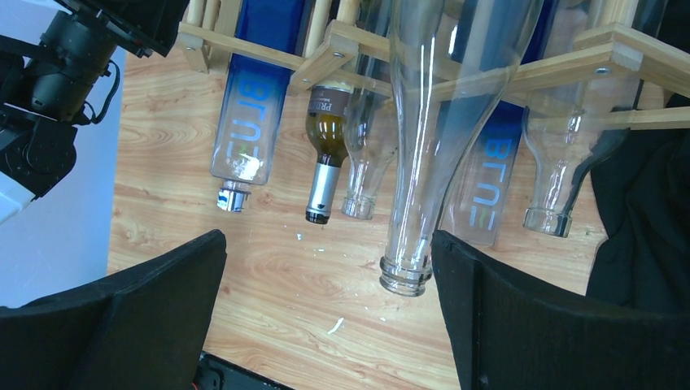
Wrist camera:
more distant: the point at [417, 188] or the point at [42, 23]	the point at [42, 23]
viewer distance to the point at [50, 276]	69 centimetres
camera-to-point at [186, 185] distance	63 centimetres
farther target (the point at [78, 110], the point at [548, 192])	the point at [78, 110]
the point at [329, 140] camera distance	38 centimetres
